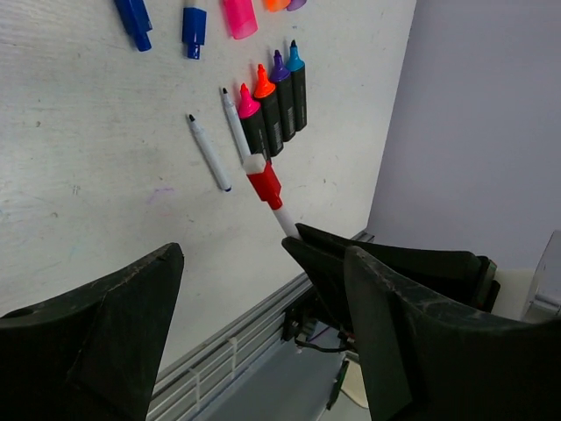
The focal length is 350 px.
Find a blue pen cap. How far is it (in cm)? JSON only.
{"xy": [194, 17], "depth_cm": 24.1}
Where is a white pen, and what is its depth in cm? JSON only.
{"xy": [213, 161], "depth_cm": 30.7}
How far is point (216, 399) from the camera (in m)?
0.455
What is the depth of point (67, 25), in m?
0.188
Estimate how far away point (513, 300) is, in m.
0.187
